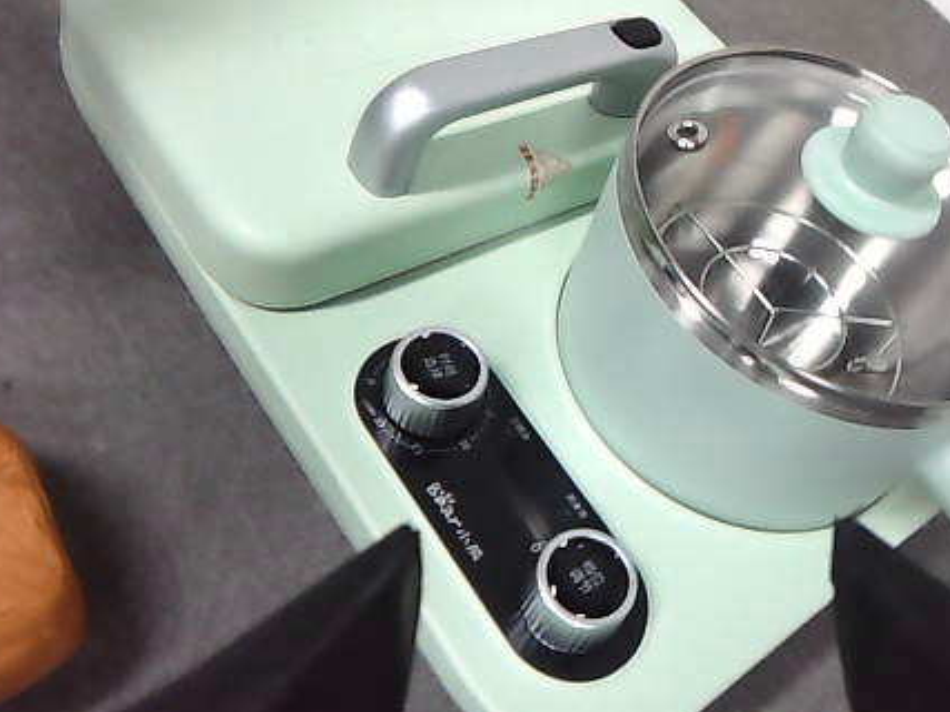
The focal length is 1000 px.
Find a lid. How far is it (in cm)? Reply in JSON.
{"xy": [813, 297], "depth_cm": 39.7}
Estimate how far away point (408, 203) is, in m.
0.355
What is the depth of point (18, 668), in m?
0.281
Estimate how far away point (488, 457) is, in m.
0.343
